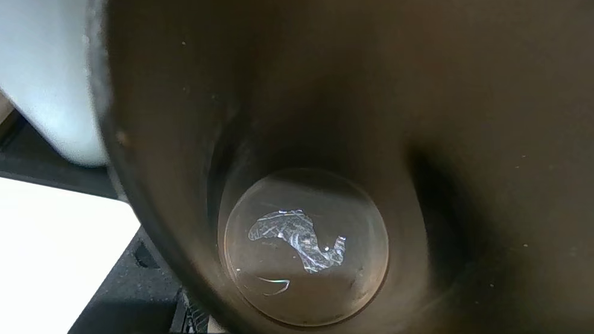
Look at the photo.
> What's the range from the camera to the spot at (3, 141)?
21.1 cm
> Work out how far the spot at (23, 255) is from the camera's viewpoint.
17.2 cm
> What's the depth to the spot at (123, 219)?
18.4 cm
